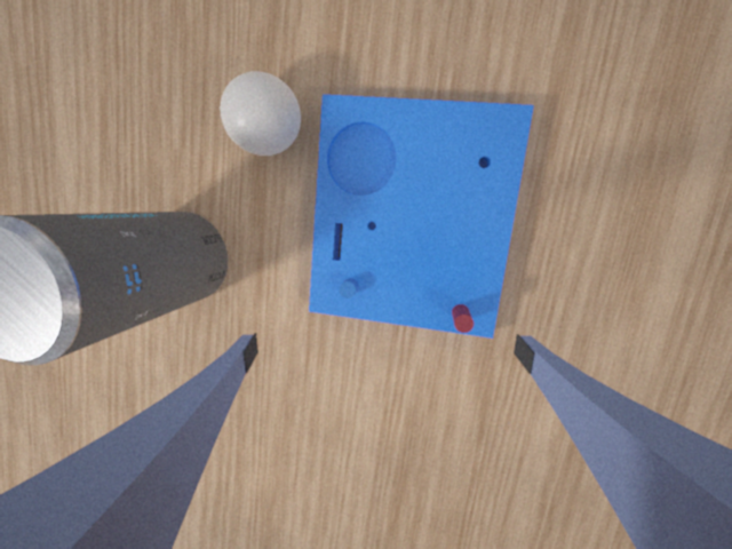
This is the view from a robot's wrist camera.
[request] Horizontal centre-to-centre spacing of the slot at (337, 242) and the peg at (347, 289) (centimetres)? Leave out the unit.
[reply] 3.0
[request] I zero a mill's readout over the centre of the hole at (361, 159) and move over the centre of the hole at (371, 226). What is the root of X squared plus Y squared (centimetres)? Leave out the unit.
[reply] 4.1
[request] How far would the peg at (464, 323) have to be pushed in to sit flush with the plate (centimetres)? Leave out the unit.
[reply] 2.3
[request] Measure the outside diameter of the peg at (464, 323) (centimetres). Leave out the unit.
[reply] 1.1
